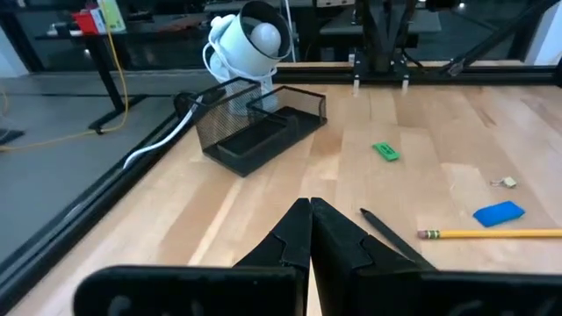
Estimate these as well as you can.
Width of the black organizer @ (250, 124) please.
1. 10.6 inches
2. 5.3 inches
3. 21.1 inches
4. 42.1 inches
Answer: 2. 5.3 inches
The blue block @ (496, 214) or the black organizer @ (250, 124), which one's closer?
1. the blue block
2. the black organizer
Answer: 1. the blue block
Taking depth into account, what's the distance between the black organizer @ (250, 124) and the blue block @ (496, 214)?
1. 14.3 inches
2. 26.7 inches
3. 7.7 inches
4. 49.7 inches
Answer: 1. 14.3 inches
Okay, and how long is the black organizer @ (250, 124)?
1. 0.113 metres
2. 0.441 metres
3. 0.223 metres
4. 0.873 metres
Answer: 3. 0.223 metres
